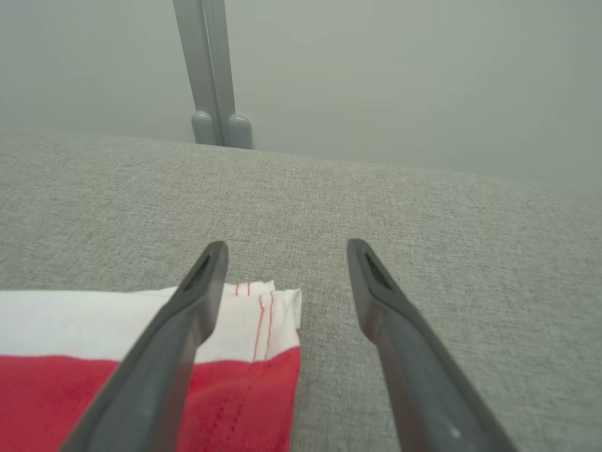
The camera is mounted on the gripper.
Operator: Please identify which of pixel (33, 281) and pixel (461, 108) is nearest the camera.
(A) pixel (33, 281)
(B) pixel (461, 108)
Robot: A
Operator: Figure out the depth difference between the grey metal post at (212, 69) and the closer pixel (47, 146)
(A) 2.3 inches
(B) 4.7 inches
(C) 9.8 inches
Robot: C
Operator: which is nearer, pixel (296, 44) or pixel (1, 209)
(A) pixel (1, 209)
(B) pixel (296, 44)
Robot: A
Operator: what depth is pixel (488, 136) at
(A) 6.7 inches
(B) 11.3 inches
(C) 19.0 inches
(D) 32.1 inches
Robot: C
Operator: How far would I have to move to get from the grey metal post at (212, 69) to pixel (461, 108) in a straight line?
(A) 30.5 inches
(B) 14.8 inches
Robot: B
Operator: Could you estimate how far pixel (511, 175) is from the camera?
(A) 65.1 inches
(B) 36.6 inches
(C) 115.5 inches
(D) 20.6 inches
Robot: D
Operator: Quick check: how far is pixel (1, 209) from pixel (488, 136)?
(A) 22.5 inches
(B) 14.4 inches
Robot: A
